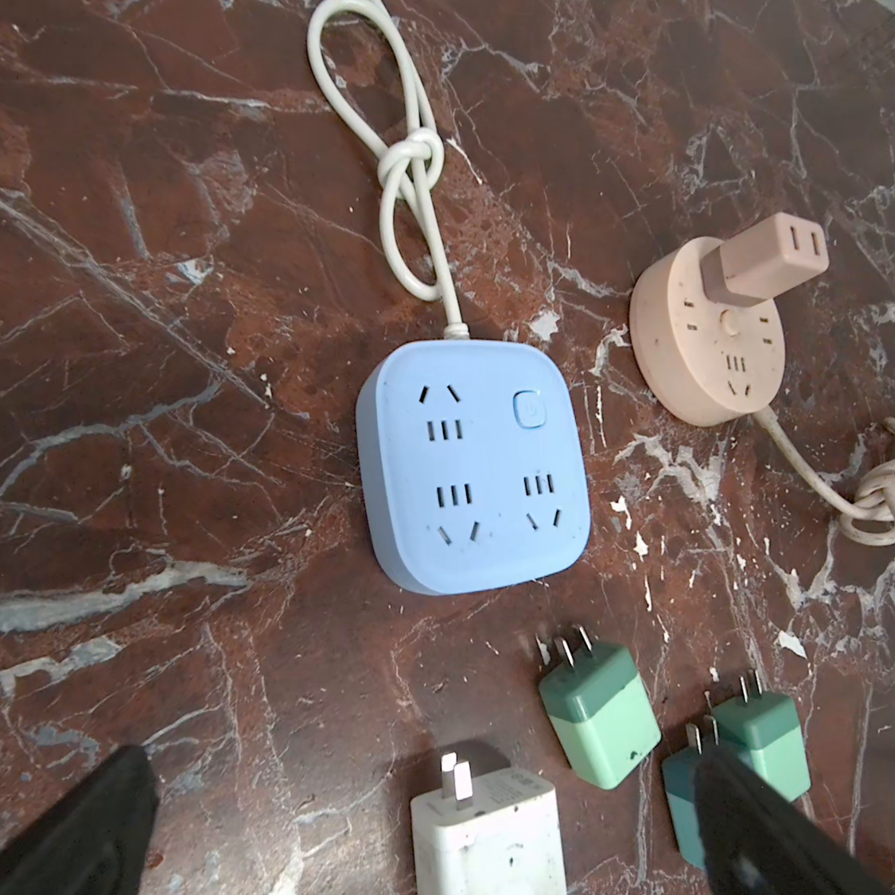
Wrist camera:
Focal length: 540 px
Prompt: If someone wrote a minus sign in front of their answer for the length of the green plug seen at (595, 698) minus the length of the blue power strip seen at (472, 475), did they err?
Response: no

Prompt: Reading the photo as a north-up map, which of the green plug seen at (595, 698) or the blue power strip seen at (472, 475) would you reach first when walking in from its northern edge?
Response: the blue power strip

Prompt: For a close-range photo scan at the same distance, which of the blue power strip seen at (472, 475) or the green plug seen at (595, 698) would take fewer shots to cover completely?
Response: the green plug

